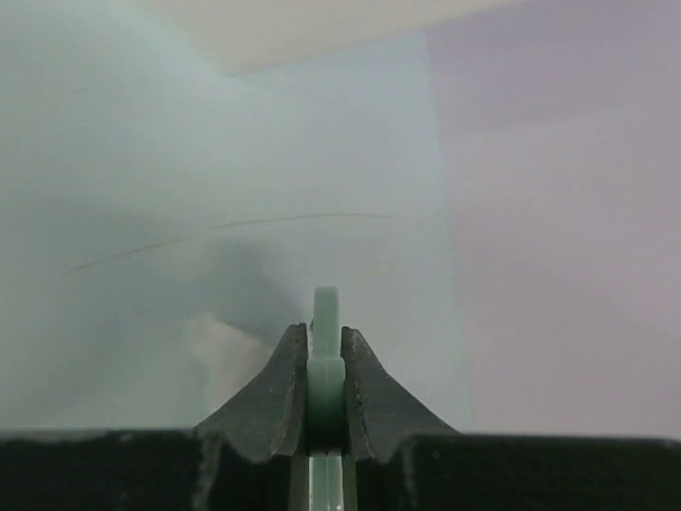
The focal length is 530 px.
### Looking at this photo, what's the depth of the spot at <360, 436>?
74 millimetres

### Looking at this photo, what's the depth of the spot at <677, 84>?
381 millimetres

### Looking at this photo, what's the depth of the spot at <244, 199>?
292 millimetres

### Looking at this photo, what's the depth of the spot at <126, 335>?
226 millimetres

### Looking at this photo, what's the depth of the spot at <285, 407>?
87 millimetres

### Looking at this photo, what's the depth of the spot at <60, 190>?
212 millimetres

